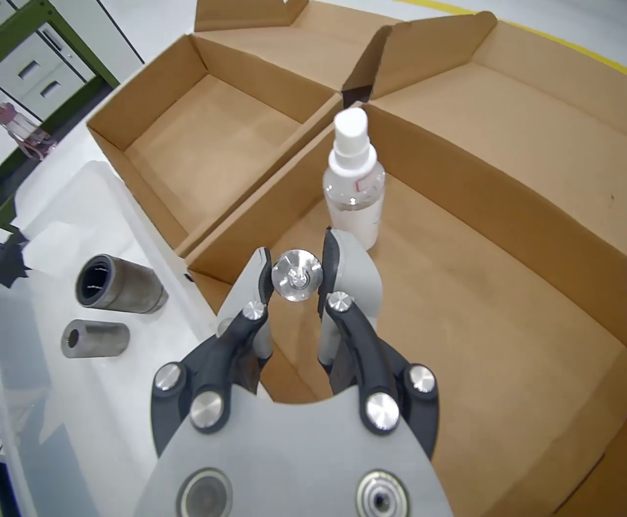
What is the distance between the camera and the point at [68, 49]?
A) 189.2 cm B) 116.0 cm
B
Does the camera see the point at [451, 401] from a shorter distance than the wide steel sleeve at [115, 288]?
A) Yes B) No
A
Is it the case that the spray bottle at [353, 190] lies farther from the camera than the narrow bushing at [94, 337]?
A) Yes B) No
B
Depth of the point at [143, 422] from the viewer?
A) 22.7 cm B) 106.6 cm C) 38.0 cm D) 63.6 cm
A
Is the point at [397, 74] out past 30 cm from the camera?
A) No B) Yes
A
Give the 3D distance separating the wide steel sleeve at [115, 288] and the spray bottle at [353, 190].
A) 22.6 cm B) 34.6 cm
A
